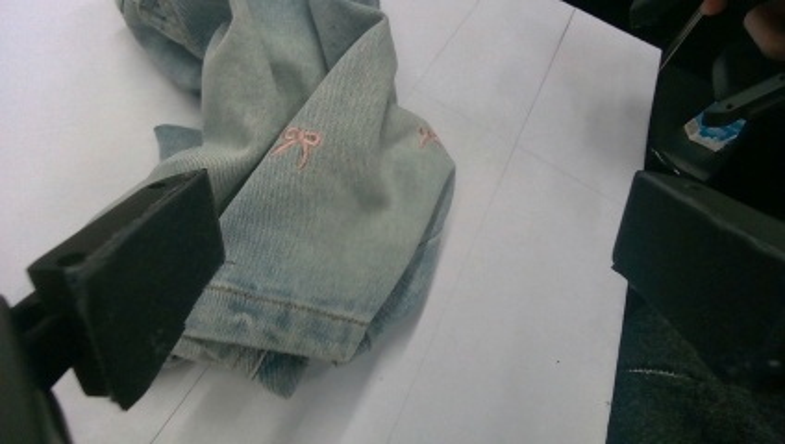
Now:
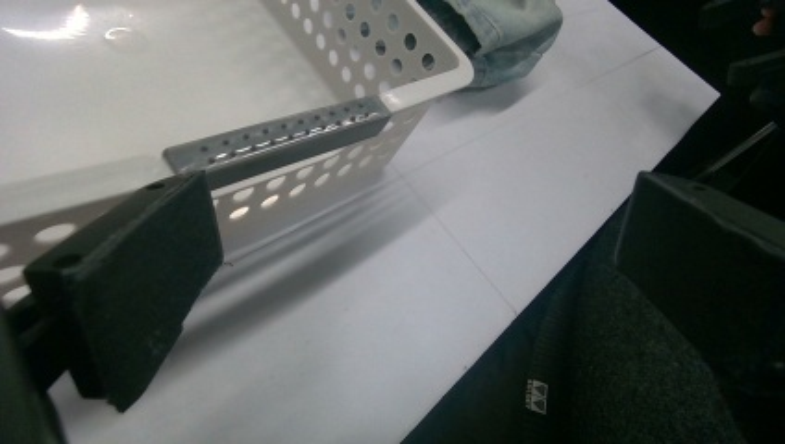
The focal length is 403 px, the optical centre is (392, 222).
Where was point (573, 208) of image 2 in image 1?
out of view
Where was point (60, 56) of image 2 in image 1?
out of view
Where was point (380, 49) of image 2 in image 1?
out of view
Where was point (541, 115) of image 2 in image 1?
[472, 282]
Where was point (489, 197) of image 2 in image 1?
out of view
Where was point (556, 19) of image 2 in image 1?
[446, 184]
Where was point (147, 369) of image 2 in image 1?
on the gripper
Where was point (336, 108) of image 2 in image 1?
out of view
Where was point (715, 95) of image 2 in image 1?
[656, 55]
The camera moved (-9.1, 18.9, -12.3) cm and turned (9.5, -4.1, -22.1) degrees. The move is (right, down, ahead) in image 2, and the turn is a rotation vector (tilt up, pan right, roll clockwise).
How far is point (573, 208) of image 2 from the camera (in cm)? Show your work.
Match in image 1: out of view, so can't triangulate
Depth ≈ 30.2 cm
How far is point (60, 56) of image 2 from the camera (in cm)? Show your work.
Match in image 1: out of view, so can't triangulate
Depth ≈ 20.2 cm
